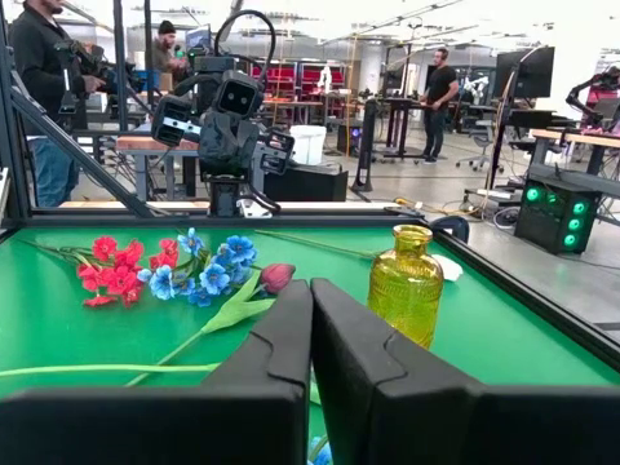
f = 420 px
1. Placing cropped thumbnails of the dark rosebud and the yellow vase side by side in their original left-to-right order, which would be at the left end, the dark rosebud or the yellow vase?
the dark rosebud
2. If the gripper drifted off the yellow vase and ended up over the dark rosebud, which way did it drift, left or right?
left
